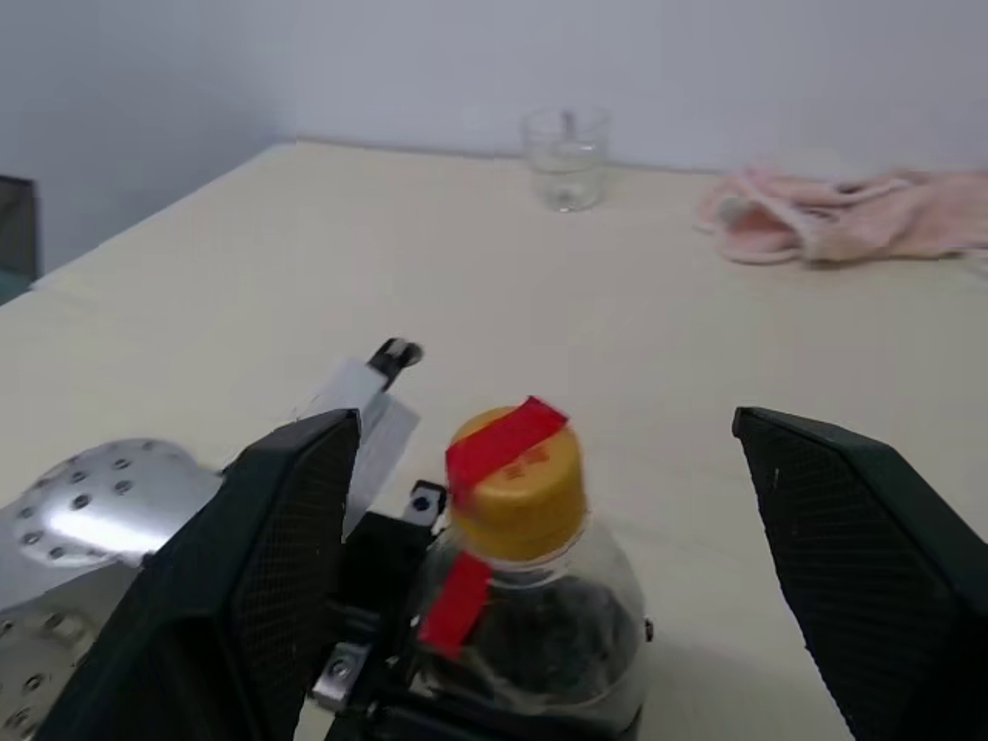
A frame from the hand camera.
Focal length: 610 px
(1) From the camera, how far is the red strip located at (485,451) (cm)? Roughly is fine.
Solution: 13cm
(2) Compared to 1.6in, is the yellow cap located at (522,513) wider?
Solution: no
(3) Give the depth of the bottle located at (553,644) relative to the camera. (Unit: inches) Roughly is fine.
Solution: 6in
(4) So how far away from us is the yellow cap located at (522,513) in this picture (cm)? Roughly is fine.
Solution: 12cm
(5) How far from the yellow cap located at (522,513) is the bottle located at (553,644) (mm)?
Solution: 48mm
